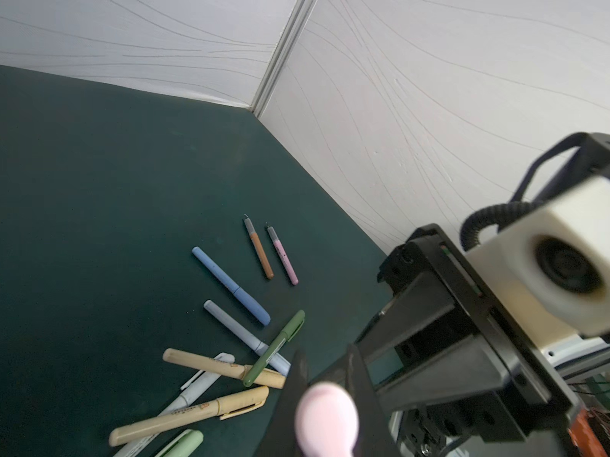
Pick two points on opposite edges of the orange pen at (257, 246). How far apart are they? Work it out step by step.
Actual size ~ 11.9 cm
Endpoints: (245, 215), (271, 279)
Apparent size = sqrt((271 - 245)**2 + (279 - 215)**2) = 69 px
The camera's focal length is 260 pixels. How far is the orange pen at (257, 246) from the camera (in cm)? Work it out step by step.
Depth = focal length * actual size / apparent size = 260 * 11.9 / 69 = 44.8 cm
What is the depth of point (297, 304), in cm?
39.7
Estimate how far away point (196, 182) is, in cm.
44.6
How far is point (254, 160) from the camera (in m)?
0.607
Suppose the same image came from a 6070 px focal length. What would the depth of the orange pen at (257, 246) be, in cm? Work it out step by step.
Depth = focal length * actual size / apparent size = 6070 * 11.9 / 69 = 1046.9 cm
